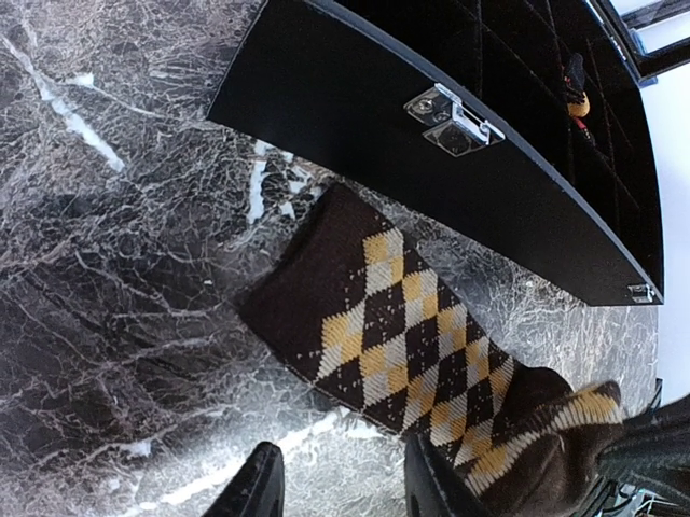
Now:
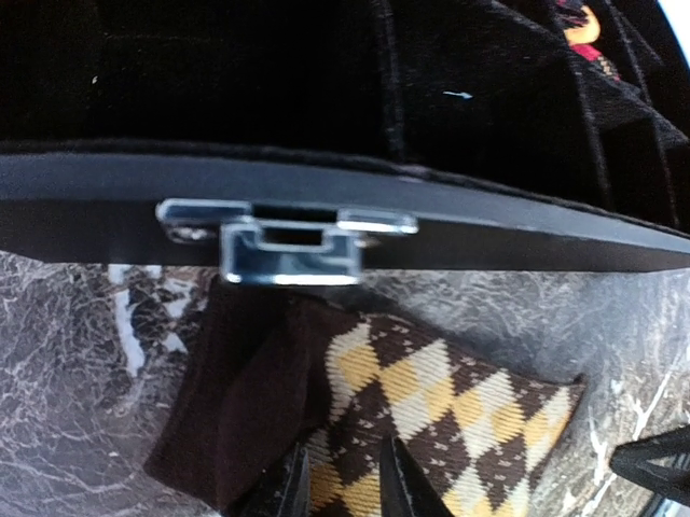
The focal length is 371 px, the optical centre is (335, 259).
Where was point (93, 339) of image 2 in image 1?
[228, 186]
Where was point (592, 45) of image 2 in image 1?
[581, 119]
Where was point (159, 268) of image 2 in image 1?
[291, 156]
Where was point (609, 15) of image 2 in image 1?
[601, 104]
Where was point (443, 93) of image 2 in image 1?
hidden
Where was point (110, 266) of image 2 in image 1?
[257, 141]
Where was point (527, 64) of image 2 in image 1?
[538, 116]
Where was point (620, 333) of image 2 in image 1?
[564, 341]
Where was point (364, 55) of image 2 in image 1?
[464, 75]
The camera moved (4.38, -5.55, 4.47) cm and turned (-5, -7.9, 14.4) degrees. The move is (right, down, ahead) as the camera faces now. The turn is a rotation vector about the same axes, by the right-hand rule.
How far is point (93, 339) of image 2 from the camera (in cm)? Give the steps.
Same point in image 1: (228, 186)
Lens distortion: too large to triangulate
Depth ~ 9.4 cm
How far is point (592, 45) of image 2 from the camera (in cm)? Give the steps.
Same point in image 1: (581, 119)
Lens distortion: too large to triangulate
Depth ~ 15.2 cm
